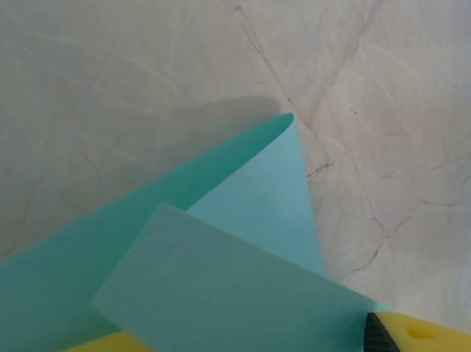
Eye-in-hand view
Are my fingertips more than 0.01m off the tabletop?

Yes

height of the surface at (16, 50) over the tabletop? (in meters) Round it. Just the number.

0.00

